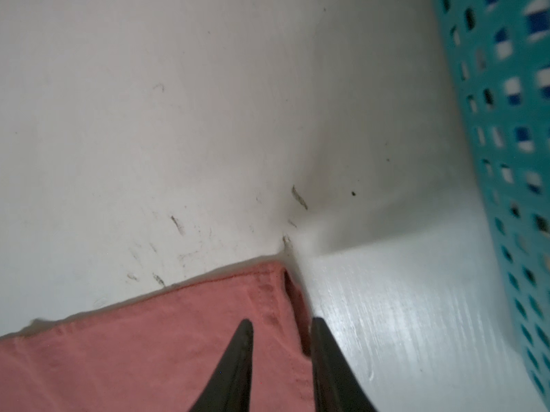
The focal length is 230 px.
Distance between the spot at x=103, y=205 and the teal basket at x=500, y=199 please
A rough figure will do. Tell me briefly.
Straight line: 19 cm.

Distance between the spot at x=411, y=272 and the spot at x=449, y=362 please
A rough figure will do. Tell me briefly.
Straight line: 5 cm.

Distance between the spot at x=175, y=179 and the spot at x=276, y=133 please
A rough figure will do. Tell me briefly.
Straight line: 6 cm.

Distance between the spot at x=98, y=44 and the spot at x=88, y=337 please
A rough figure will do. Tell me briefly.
Straight line: 17 cm.

